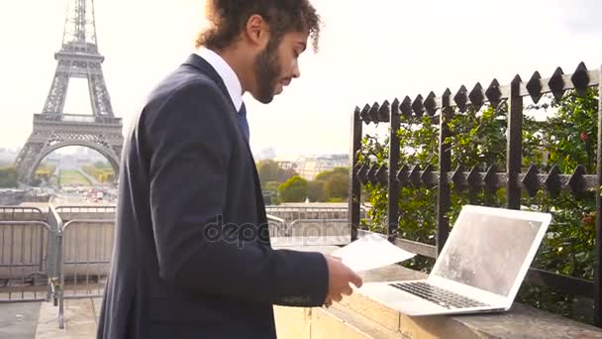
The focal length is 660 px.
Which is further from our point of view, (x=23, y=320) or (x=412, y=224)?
(x=23, y=320)

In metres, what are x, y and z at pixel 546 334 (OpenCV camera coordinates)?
(0.67, 0.45, 1.81)

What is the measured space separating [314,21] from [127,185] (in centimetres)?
59

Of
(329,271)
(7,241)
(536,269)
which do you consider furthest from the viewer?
(7,241)

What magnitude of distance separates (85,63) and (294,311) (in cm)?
3003

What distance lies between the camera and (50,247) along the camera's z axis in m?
7.45

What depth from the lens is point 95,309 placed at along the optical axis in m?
6.56

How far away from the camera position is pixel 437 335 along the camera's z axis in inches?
79.3

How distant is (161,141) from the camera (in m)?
1.23

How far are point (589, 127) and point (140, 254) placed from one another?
1783 mm

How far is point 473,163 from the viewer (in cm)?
297

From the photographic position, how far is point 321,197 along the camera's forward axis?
9.33 metres

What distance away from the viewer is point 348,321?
2.54m

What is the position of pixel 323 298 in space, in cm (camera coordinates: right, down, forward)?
(5, 26, 136)

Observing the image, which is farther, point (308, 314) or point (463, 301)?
point (308, 314)

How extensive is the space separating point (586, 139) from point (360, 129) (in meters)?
1.66

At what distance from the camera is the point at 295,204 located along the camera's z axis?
12.4 m

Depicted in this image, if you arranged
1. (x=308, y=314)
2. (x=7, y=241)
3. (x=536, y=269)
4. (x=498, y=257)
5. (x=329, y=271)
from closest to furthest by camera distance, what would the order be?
1. (x=329, y=271)
2. (x=498, y=257)
3. (x=536, y=269)
4. (x=308, y=314)
5. (x=7, y=241)

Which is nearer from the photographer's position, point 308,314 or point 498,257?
point 498,257

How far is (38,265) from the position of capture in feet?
26.7

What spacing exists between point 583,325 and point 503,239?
33cm

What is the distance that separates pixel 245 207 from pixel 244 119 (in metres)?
0.21

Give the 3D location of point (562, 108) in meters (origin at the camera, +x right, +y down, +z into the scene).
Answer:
(1.04, -0.24, 2.63)
